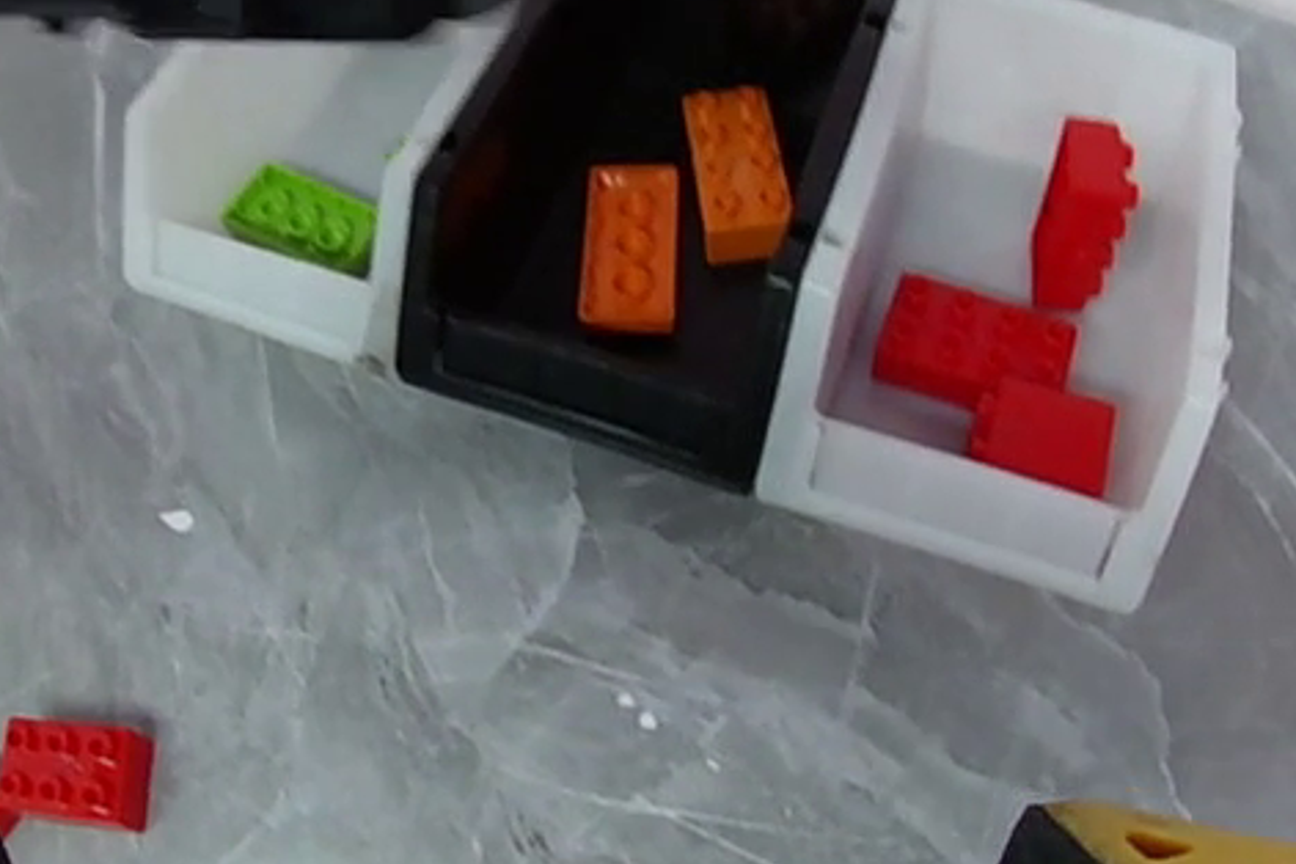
i wonder if the orange studded brick near (628,260) is wider than 70 millimetres
Answer yes or no. Answer: No
What distance separates the white container near (989,61) from the camera? Give it in mm. Digits only. Answer: 367
Any idea how far the bright green lego near (284,213) is from the red lego near (64,769)? Give it in mm. Digits only. Answer: 223
